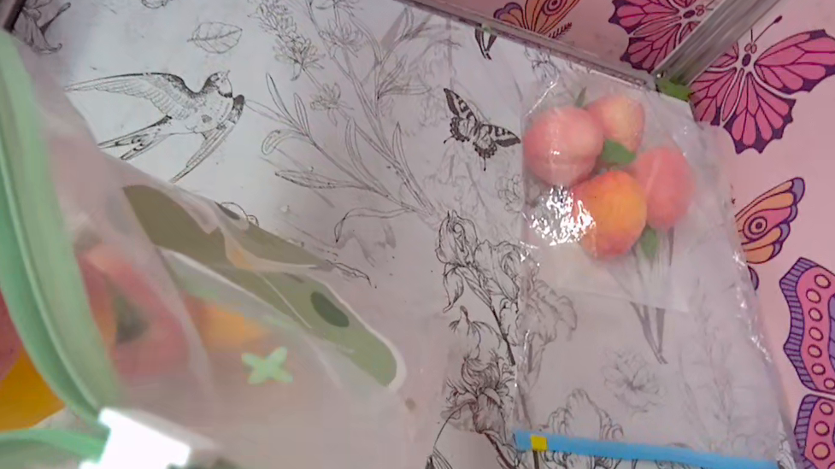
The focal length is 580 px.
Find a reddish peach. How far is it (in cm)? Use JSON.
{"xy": [607, 198], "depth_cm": 50.7}
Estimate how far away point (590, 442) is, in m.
0.454
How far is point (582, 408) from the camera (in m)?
0.468
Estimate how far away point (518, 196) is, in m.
0.547
